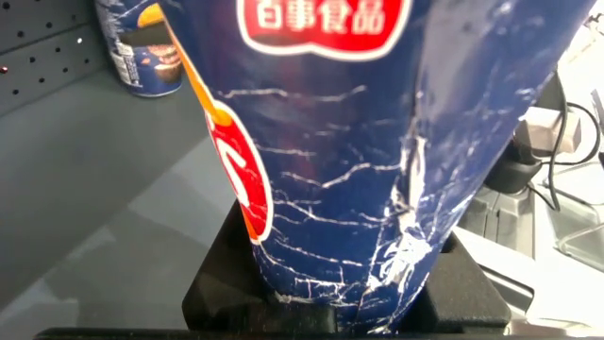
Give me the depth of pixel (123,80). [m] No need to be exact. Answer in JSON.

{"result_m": 0.34}

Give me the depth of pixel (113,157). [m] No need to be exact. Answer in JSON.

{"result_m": 0.30}

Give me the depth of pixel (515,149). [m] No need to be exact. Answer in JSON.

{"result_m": 0.47}

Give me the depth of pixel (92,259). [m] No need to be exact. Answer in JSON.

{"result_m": 0.24}

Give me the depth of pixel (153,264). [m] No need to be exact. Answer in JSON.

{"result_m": 0.25}

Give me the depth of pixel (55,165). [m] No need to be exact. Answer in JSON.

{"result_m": 0.28}

